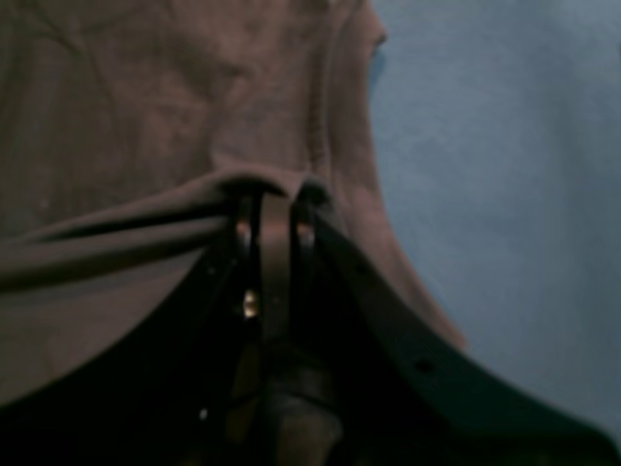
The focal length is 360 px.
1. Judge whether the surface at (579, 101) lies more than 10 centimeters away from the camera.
yes
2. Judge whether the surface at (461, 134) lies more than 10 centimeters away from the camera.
yes
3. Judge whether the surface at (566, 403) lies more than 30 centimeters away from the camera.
no
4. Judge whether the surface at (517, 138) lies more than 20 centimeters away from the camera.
no
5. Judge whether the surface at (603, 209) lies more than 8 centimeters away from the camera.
yes
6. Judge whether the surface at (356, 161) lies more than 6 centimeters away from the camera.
yes
